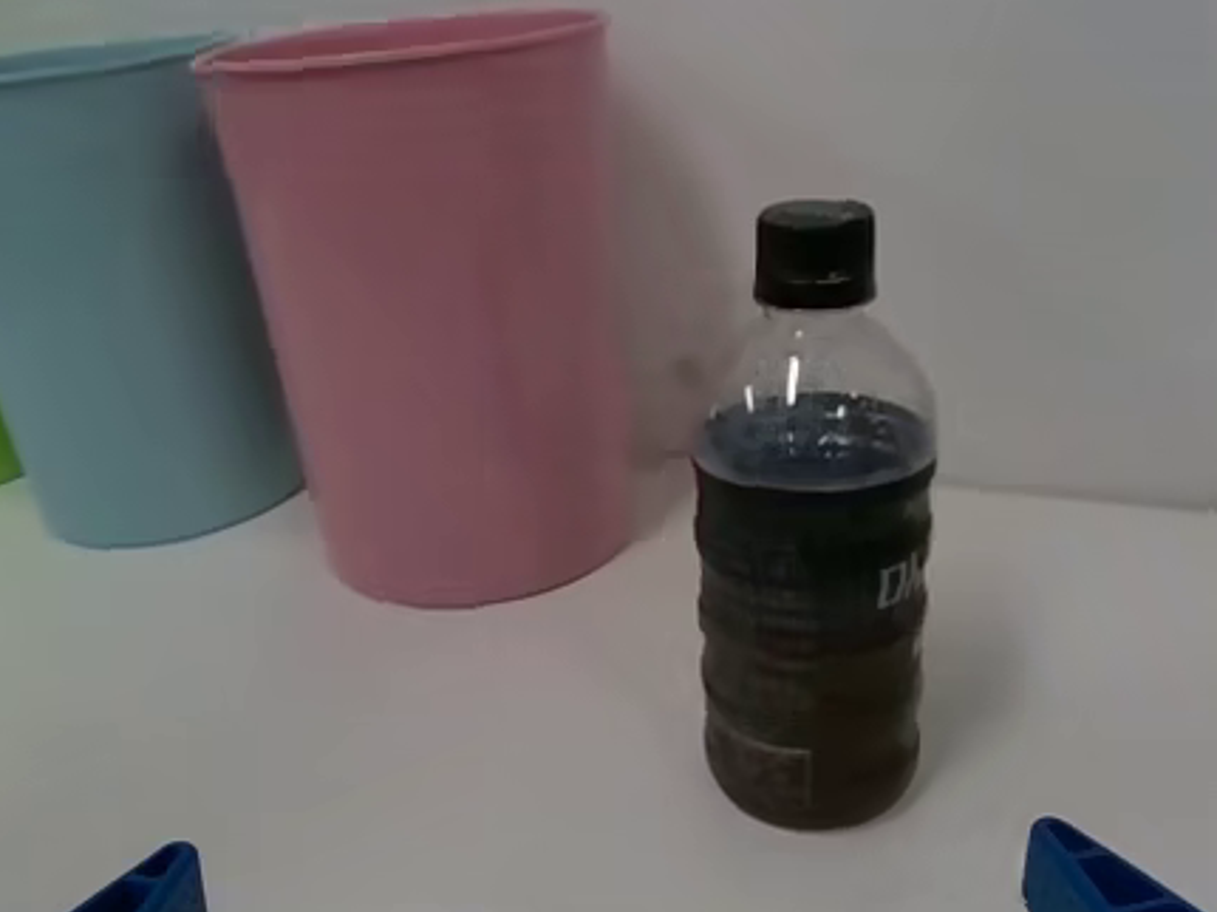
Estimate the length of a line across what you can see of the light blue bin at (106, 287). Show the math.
True size ~ 26.8 cm
Opposite edges: (64, 48), (150, 544)
Size in the image = sqrt((150 - 64)**2 + (544 - 48)**2) = 503 px
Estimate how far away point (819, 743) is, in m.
0.324
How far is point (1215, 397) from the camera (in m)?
0.479
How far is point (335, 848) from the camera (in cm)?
35.4
